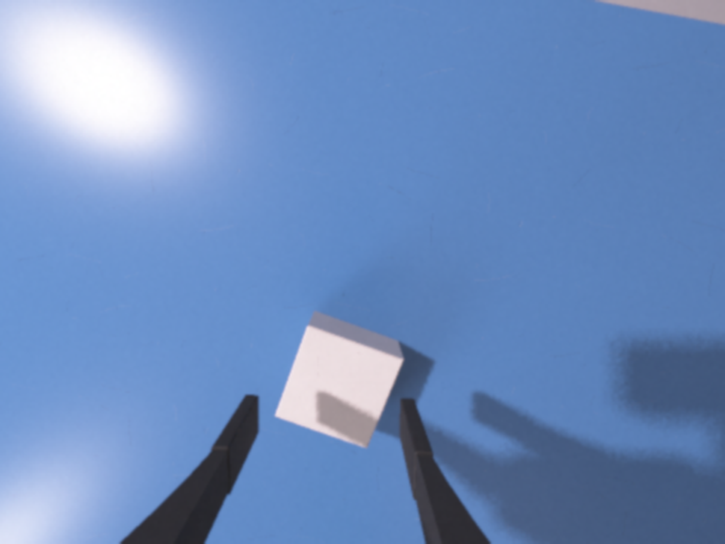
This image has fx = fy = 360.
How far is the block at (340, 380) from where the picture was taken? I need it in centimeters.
20.4
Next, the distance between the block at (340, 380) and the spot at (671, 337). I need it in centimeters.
21.2
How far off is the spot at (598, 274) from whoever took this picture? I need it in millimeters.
229
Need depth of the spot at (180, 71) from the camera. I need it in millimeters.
205
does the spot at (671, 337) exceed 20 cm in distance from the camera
Yes
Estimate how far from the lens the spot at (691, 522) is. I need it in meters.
0.258
